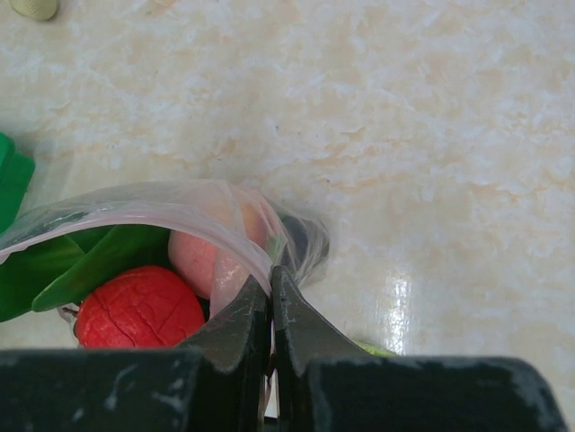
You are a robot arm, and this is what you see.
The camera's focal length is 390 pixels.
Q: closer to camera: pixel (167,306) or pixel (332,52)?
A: pixel (167,306)
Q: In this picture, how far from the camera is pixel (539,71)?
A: approx. 423 millimetres
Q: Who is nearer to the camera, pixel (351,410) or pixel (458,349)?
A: pixel (351,410)
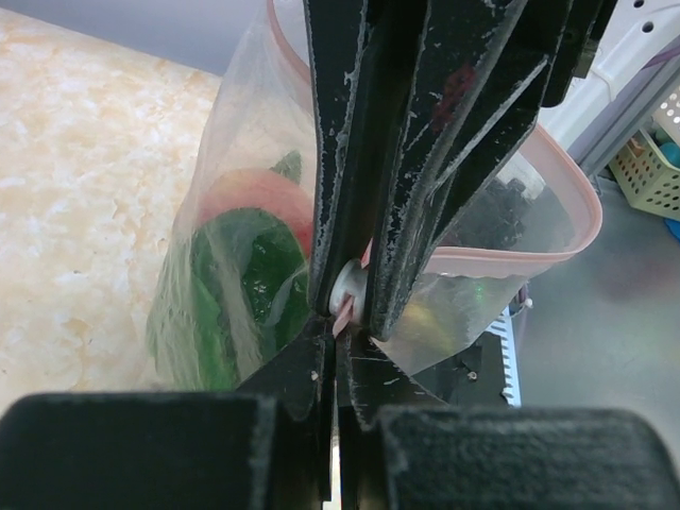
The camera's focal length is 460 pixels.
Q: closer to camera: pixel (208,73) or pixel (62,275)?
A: pixel (62,275)
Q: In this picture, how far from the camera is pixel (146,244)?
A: approx. 451 millimetres
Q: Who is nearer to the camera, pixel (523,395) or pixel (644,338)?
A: pixel (523,395)
